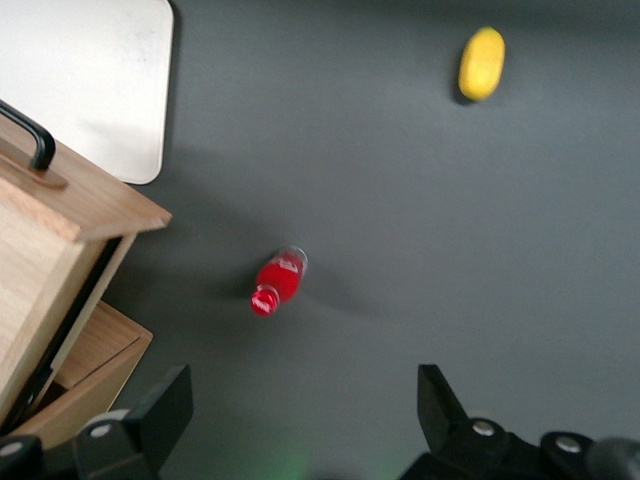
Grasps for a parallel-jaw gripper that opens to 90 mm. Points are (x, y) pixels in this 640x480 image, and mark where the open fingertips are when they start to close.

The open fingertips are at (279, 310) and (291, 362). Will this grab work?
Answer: No

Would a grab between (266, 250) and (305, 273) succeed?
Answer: No

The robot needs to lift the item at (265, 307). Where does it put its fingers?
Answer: [[249, 283], [287, 305]]

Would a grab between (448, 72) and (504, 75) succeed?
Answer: Yes

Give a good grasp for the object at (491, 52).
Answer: [[452, 62], [503, 70]]

